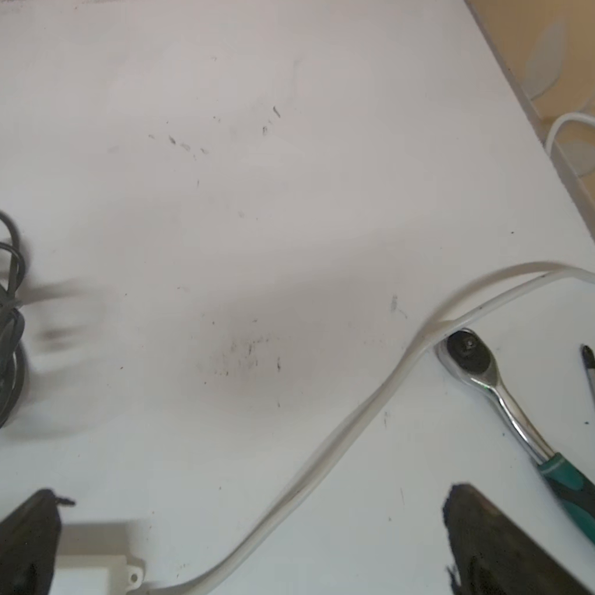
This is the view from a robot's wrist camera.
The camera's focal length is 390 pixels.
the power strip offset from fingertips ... 0.081 metres left, 0.130 metres down, 0.056 metres forward
